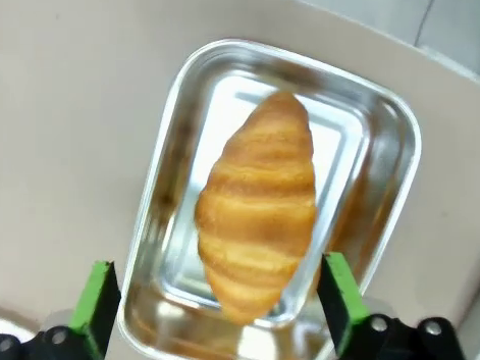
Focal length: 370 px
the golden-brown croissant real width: 63 mm
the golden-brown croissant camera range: 186 mm
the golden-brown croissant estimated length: 121 mm
